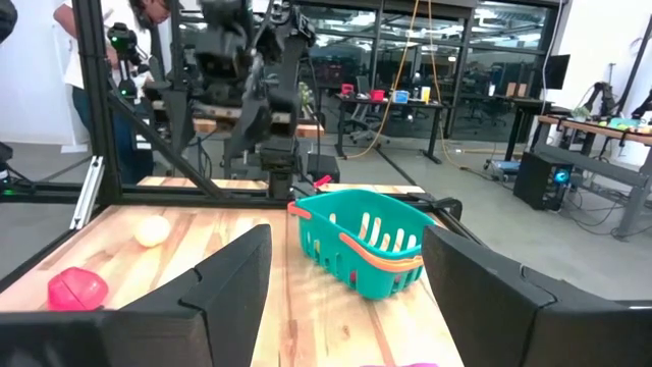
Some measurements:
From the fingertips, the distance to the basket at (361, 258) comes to 349mm.
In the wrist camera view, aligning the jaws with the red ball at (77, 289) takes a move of 302mm left and 195mm down.
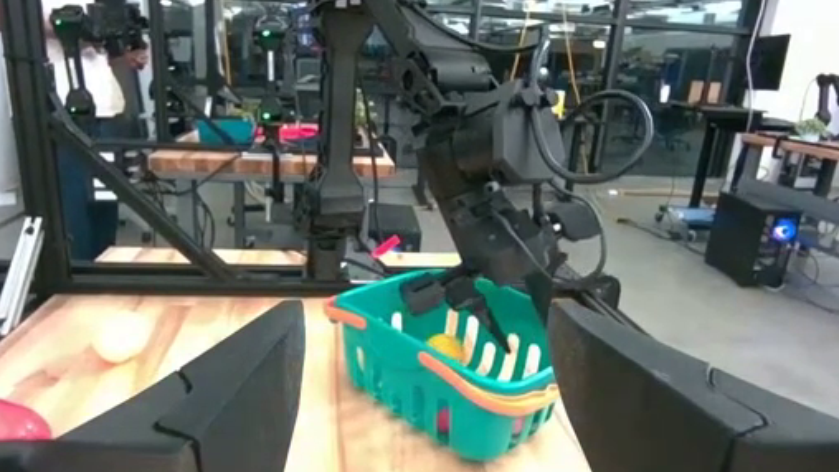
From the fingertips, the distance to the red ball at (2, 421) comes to 430mm.
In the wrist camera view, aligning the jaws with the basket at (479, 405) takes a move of 56mm right and 219mm down.
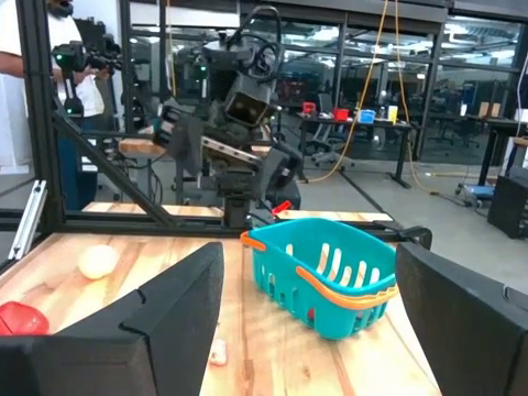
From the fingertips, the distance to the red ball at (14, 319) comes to 427mm.
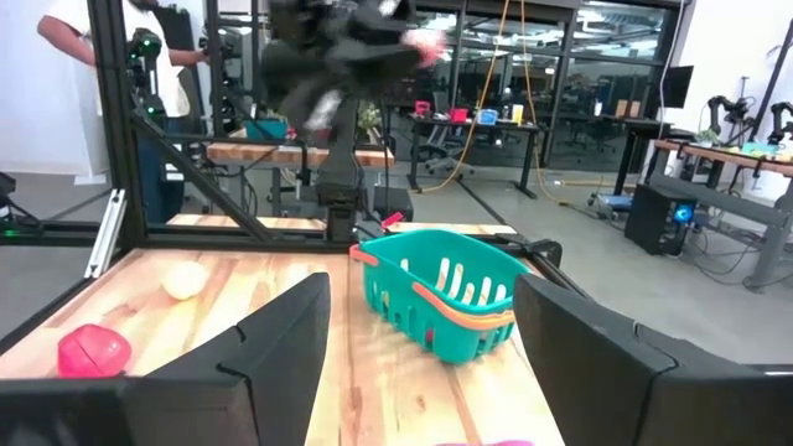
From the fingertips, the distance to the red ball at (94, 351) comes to 419mm.
